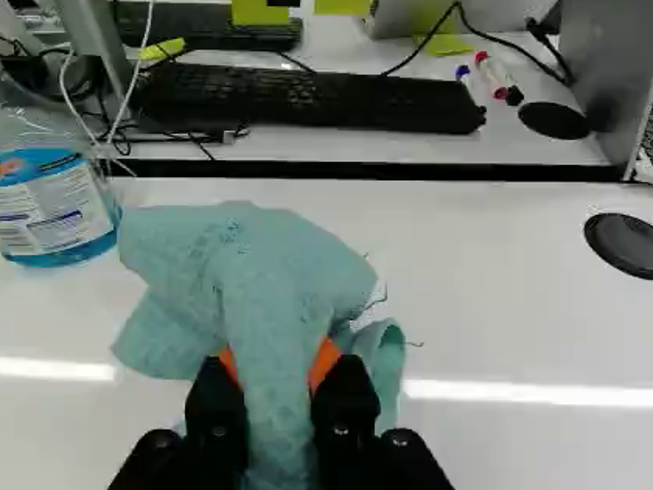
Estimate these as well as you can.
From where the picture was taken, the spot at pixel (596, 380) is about 0.313 metres away.
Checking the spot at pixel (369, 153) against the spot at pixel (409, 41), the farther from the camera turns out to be the spot at pixel (409, 41).
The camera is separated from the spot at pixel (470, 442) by 0.267 metres.
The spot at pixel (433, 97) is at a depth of 0.534 metres.
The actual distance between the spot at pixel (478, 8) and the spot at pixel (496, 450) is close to 0.714 metres.
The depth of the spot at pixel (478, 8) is 0.709 metres.
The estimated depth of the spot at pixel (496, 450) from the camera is 0.266 metres.
